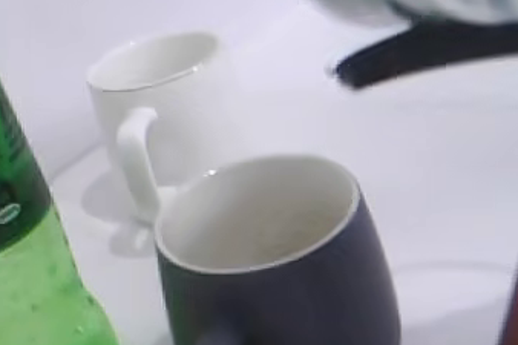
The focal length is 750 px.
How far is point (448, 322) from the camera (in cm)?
32.6
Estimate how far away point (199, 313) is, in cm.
25.9
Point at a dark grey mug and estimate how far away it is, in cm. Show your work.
Location: (322, 292)
Opposite edges: (168, 320), (388, 270)
Size in the image = sqrt((388 - 168)**2 + (320 - 270)**2) = 226 px
Actual size ~ 8.3 cm
Distance from the camera = focal length * actual size / size in the image = 750 * 8.3 / 226 = 27.5 cm
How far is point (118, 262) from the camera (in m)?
0.427
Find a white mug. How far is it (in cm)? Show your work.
Location: (166, 92)
Opposite edges: (106, 143), (238, 99)
Size in the image = sqrt((238 - 106)**2 + (143 - 99)**2) = 139 px
Actual size ~ 7.9 cm
Distance from the camera = focal length * actual size / size in the image = 750 * 7.9 / 139 = 42.6 cm
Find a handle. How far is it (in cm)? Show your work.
Location: (132, 155)
Opposite edges: (135, 109), (139, 216)
Size in the image = sqrt((139 - 135)**2 + (216 - 109)**2) = 107 px
Actual size ~ 5.9 cm
Distance from the camera = focal length * actual size / size in the image = 750 * 5.9 / 107 = 41.4 cm
